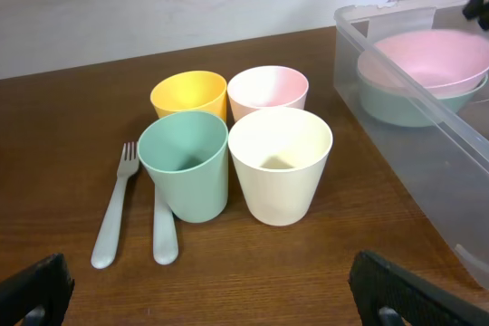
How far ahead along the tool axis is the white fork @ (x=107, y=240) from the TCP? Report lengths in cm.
14.2 centimetres.
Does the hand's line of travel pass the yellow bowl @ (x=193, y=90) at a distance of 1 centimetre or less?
No.
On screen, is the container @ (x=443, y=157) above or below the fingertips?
Above.
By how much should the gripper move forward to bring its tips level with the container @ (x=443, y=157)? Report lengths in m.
0.124 metres.
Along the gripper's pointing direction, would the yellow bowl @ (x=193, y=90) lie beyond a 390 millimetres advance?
No.
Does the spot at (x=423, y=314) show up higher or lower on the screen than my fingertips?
Lower.
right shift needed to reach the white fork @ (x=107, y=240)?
No.
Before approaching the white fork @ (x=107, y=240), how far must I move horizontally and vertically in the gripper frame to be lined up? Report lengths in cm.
Left by 9.8 centimetres, down by 11.1 centimetres.
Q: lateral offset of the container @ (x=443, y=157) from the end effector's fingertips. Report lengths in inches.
Right by 6.7 inches.
